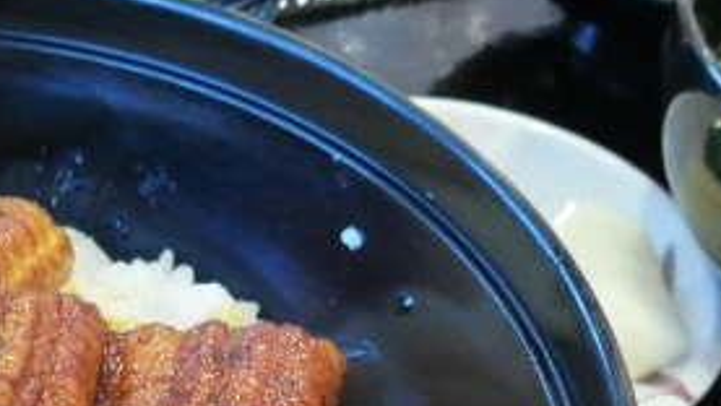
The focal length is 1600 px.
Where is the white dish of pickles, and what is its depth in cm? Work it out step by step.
Location: (615, 251)
Endpoints: (462, 100), (717, 378)
Span in pixels = √((717 - 462)² + (378 - 100)²) = 377 px
Physical span ≈ 6.8 cm
Depth = focal length × physical span / span in pixels = 1600 × 6.8 / 377 = 28.9 cm
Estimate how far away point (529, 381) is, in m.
0.22
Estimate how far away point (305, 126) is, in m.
0.24
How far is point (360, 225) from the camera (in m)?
0.24
